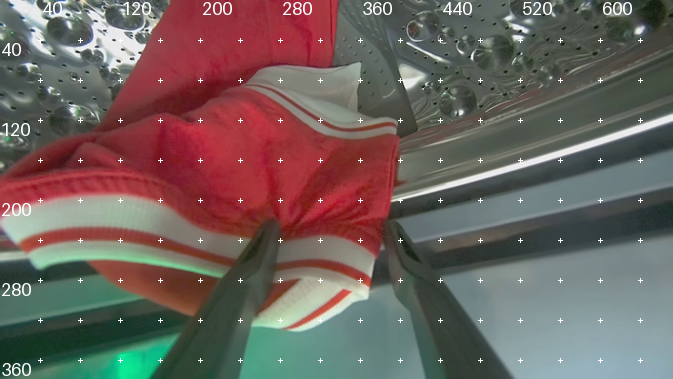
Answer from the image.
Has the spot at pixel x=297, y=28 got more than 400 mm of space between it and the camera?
Nope
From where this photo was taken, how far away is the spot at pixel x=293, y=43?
203 mm
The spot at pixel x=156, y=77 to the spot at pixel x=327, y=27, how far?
132 mm
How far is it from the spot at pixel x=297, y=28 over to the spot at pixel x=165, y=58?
101 mm
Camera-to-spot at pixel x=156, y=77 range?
181 mm
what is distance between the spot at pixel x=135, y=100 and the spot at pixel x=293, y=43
122 mm
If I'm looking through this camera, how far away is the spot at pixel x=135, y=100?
173 mm
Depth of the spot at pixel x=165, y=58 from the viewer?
184 mm
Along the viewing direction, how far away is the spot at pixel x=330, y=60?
202 mm
